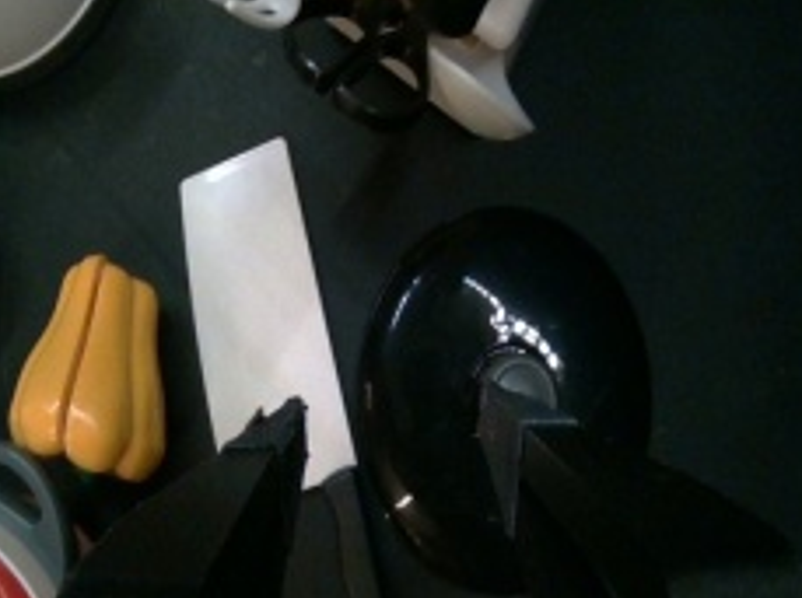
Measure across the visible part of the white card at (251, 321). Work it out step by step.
Physical size ≈ 4.9 cm
Edges: (198, 333), (321, 307)
Size in pixels = √((321 − 198)² + (333 − 307)²) = 126 px
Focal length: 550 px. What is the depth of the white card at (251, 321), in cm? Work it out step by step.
Distance from the camera = focal length × physical size ÷ size in pixels = 550 × 4.9 ÷ 126 = 21.4 cm
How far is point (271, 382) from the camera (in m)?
0.215
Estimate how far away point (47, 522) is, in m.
0.171
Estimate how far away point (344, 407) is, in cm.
21.2
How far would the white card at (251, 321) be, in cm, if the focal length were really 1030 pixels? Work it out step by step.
Distance from the camera = focal length × physical size ÷ size in pixels = 1030 × 4.9 ÷ 126 = 40.1 cm
